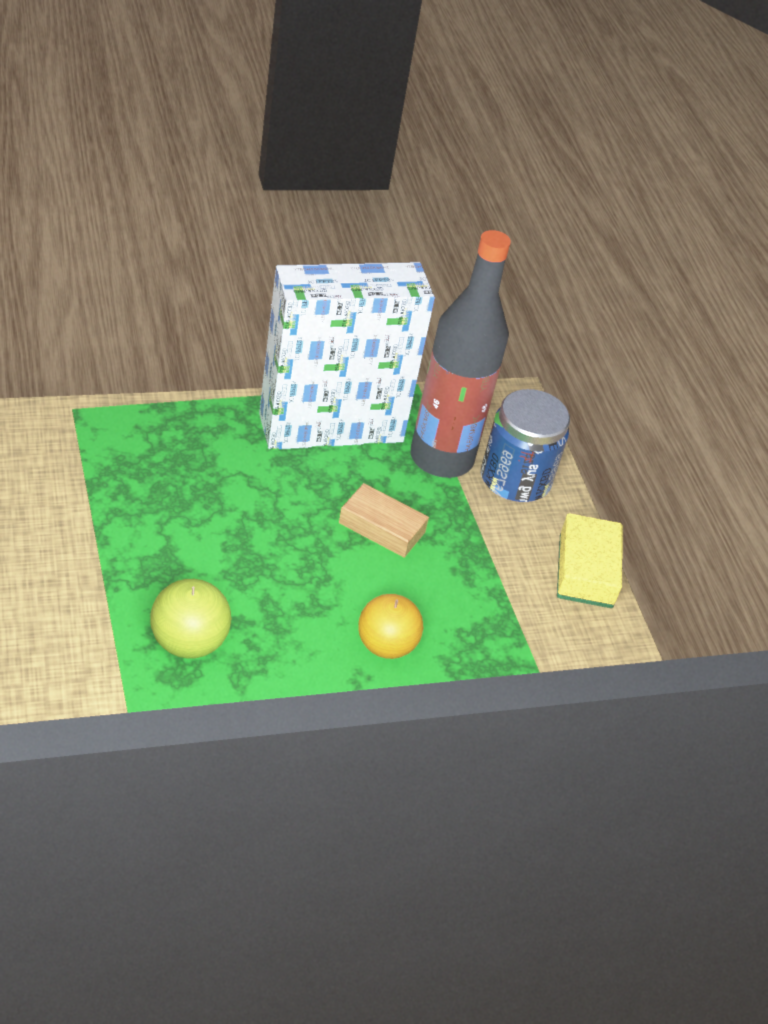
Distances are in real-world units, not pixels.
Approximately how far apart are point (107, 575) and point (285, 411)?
10.78 inches

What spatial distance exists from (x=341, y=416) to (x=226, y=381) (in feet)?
3.82

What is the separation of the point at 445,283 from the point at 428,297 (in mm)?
1570

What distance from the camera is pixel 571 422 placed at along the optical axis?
2778mm

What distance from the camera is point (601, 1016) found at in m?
1.00

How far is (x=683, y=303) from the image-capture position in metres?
3.11

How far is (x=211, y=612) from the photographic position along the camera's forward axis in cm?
133.9

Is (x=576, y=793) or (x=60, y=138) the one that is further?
(x=60, y=138)

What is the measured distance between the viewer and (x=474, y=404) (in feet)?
5.02

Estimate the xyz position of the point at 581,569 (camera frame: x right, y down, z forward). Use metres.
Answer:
(0.208, 0.060, 1.491)

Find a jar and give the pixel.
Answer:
[525,445]

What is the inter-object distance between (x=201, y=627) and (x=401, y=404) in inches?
15.55

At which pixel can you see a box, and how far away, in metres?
(343,353), 1.515 metres

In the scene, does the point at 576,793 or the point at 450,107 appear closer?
the point at 576,793

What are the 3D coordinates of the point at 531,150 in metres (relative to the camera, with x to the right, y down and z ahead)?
(0.360, -0.881, 3.456)

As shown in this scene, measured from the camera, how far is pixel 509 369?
2.86 meters

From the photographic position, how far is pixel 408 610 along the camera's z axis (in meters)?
1.39

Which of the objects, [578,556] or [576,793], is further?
[578,556]

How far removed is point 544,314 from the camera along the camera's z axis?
3007 millimetres
